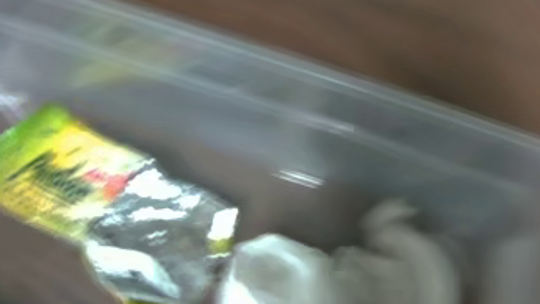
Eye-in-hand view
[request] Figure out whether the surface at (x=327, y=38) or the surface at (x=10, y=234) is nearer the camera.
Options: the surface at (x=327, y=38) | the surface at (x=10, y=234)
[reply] the surface at (x=10, y=234)
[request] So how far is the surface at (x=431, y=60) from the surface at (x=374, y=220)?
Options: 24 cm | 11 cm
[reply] 11 cm
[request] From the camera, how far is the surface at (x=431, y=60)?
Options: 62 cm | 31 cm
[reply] 31 cm
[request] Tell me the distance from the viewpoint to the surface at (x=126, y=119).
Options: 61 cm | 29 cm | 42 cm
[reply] 29 cm
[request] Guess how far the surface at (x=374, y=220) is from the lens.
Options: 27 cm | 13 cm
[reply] 27 cm
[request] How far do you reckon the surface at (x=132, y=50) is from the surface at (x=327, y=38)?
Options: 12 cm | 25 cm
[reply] 12 cm
